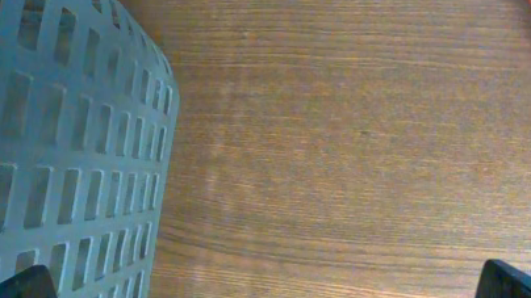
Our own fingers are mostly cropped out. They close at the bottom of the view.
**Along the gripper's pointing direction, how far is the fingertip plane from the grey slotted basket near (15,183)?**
7.4 centimeters forward.

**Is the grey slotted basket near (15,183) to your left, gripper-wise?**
yes

